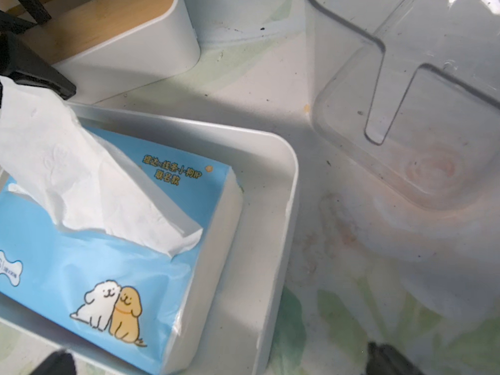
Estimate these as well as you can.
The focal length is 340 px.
Q1. Should someone push the tissue pack at column 91, row 274 leftward, as the camera sees it, to bring it within the gripper's reach?
A1. no

Q2. In a left-to-right scan of the image, is the tissue pack at column 91, row 274 met after or before the midpoint?
A2. before

Q3. If someone looks at a mirrored copy of this photo, which side, right or left, should they search for the wooden lid at column 101, row 14?
A3. right

